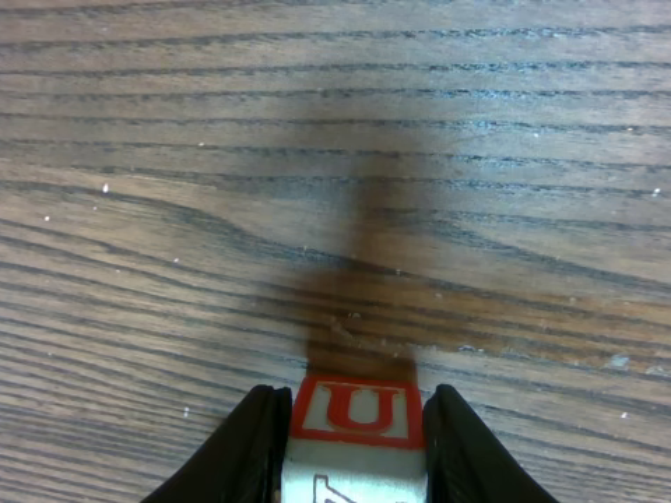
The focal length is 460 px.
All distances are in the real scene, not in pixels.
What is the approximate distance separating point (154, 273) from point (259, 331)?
3.2cm

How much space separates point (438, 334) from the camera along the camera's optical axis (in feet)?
0.381

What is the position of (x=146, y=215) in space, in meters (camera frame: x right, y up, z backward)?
(-0.050, 0.009, -0.120)

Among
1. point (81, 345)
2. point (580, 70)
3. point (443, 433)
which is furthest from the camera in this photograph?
point (81, 345)

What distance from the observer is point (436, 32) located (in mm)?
105

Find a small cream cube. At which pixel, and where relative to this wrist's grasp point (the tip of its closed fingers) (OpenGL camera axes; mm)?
(357,410), offset (4, 0, -2)

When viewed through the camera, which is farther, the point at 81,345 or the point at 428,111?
the point at 81,345

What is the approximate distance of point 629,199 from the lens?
4.17 inches

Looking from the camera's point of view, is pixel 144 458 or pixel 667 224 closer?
pixel 667 224

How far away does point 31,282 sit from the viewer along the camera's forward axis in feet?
0.416

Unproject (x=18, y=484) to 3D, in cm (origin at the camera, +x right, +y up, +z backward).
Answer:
(-9.7, -7.1, -13.9)

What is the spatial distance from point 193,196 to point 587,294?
102 millimetres

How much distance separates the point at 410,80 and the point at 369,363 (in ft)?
0.236

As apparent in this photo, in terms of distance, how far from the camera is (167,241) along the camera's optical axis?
0.395 feet

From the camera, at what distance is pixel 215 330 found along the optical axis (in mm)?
123

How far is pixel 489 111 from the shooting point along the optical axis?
10.7 cm

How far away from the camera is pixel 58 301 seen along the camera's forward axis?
127mm

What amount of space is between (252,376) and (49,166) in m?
0.078
